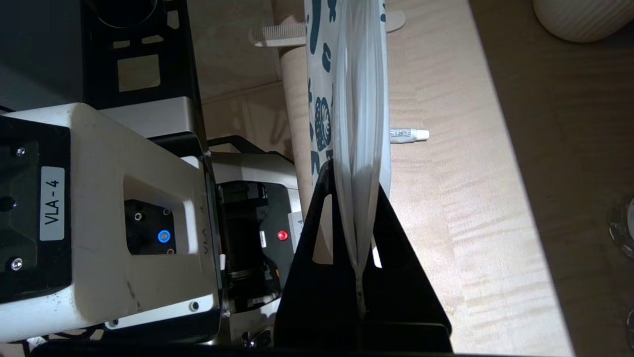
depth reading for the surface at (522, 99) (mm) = 316
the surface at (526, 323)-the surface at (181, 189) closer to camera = surface at (526, 323)
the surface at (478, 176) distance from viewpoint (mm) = 303
